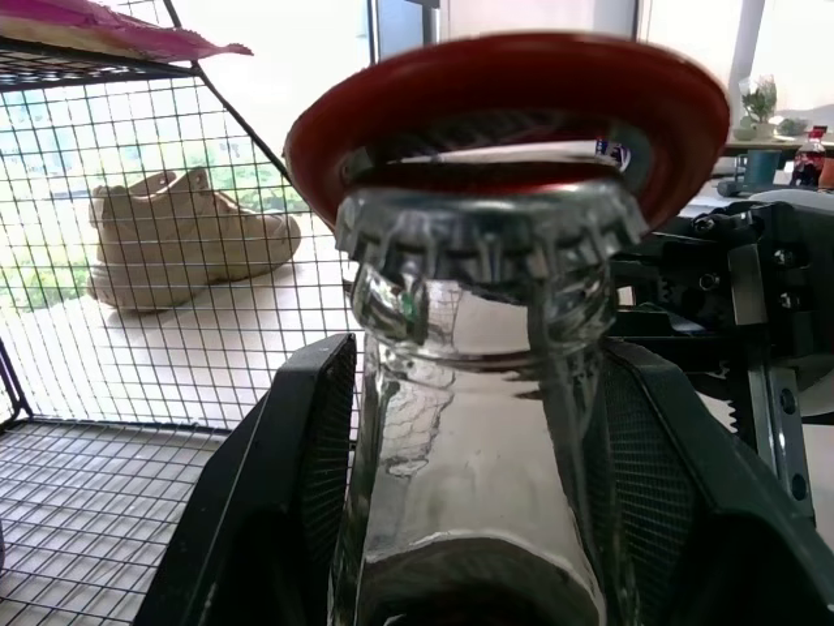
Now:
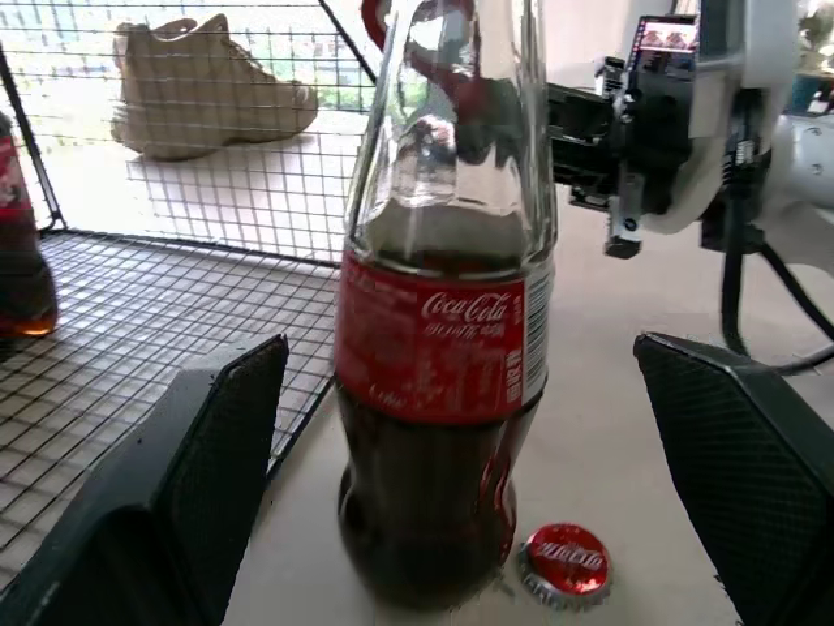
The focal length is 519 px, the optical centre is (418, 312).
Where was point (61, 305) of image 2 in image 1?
[11, 536]
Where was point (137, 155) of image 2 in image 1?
[115, 310]
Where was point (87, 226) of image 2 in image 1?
[55, 413]
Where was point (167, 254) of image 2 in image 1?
[142, 443]
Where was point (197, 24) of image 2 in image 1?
[176, 176]
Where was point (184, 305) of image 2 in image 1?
[157, 520]
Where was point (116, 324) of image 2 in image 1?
[75, 558]
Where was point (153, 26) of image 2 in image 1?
[130, 184]
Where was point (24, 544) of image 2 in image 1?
out of view
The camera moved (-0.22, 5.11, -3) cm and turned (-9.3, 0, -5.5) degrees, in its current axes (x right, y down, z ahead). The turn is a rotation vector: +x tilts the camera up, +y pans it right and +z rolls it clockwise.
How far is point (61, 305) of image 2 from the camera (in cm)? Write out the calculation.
Same point in image 1: (11, 536)
Lens distortion: small
Corrected for the turn = (11, 536) rotated by (9.3, 0, 5.5) degrees = (16, 405)
Parallax in y = 405 - 305 = 100 px
Pixels from centre = 405 - 312 = 93 px
Depth = (focal length * move down - pixels from centre * move ahead) / parallax = (519 * 5.11 - 93 * (-3)) / 100 = (2652.09 - (-279)) / 100 = 2931.09 / 100 = 29.3 cm
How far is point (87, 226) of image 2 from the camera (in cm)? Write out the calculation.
Same point in image 1: (55, 413)
Lens distortion: small
Corrected for the turn = (55, 413) rotated by (9.3, 0, 5.5) degrees = (56, 293)
Parallax in y = 293 - 226 = 67 px
Pixels from centre = 293 - 312 = -19 px
Depth = (focal length * move down - pixels from centre * move ahead) / parallax = (519 * 5.11 - (-19) * (-3)) / 67 = (2652.09 - 57) / 67 = 2595.09 / 67 = 38.7 cm
